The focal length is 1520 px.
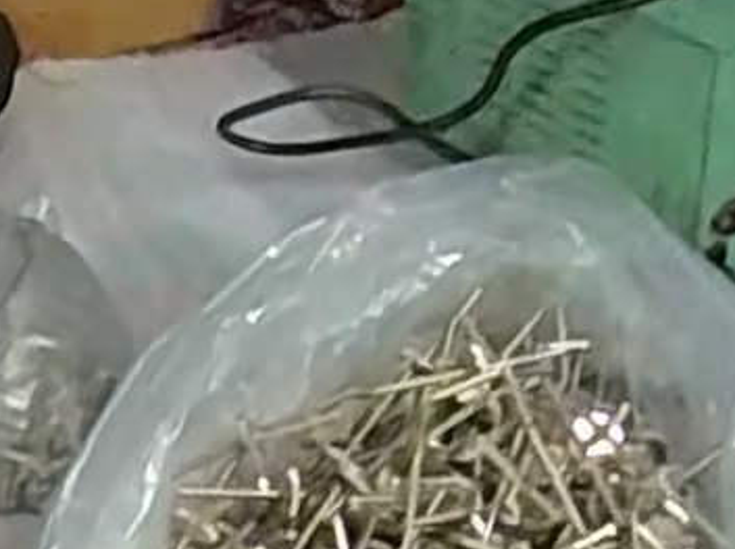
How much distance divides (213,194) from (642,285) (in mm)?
192

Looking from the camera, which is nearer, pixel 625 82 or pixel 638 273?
pixel 638 273

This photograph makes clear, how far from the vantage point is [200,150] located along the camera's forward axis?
594mm

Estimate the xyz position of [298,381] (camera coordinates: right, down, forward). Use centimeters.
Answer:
(-2.0, 3.1, 43.5)

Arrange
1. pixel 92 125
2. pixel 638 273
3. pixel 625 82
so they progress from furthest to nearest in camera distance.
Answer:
pixel 92 125 > pixel 625 82 > pixel 638 273

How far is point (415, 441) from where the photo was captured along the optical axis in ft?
1.358

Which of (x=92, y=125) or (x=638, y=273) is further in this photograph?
(x=92, y=125)

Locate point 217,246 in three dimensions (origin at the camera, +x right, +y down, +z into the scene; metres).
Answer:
(-0.054, -0.010, 0.551)

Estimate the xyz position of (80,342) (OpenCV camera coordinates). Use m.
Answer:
(-0.088, 0.021, 0.464)

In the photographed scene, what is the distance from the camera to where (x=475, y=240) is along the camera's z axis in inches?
17.80

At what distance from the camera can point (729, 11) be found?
478 mm

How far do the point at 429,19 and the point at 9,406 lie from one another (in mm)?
224

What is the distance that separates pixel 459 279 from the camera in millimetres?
461

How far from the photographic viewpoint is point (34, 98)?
1.953 feet

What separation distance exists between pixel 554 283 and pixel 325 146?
14.0 centimetres

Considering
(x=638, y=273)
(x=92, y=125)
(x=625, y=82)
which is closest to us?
(x=638, y=273)

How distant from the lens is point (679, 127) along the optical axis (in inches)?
19.27

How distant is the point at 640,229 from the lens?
17.33 inches

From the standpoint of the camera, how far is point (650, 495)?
15.24 inches

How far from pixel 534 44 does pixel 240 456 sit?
185 millimetres

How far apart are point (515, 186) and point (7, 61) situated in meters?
0.242

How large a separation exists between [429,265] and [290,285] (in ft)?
0.134
